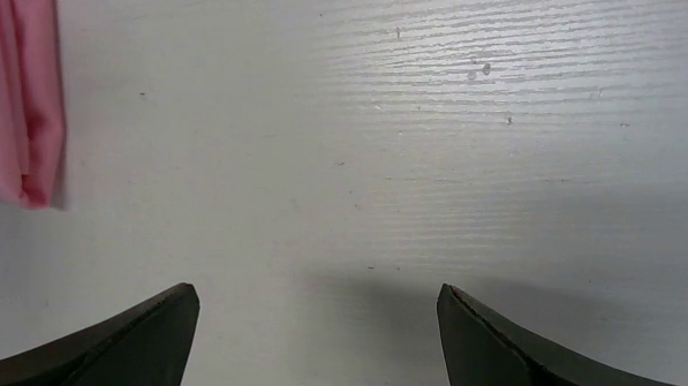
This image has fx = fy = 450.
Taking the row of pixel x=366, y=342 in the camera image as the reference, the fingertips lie above it.
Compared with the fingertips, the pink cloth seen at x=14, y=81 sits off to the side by 19.4 cm to the left.
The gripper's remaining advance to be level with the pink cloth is 17.2 cm.
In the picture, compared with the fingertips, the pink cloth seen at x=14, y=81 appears higher.
